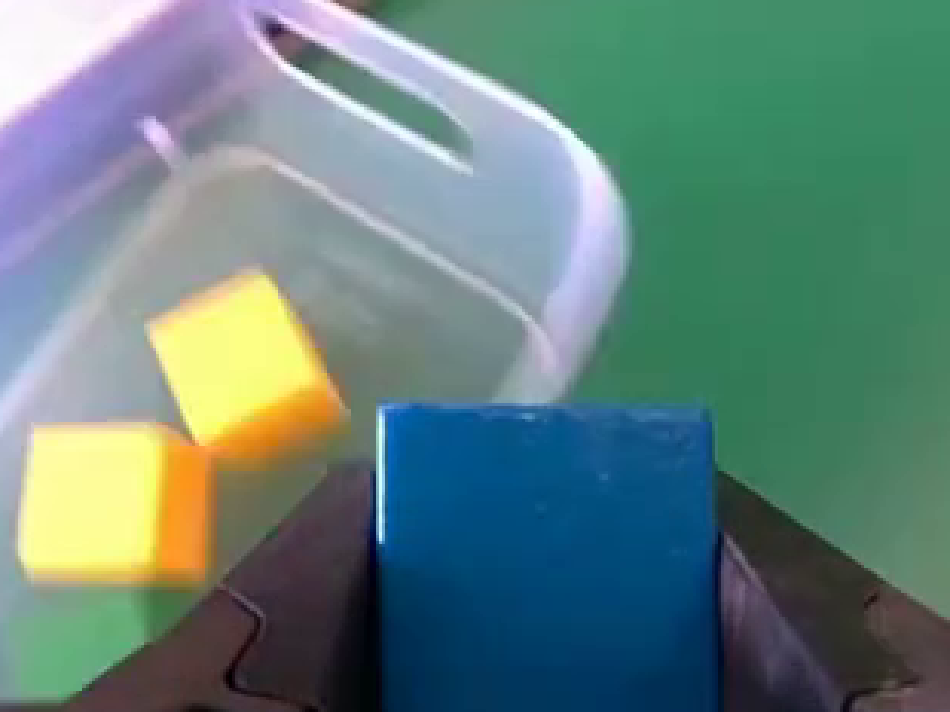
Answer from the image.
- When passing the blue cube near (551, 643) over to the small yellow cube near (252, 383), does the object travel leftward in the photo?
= yes
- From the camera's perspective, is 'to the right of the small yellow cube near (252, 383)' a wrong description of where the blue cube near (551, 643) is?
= no
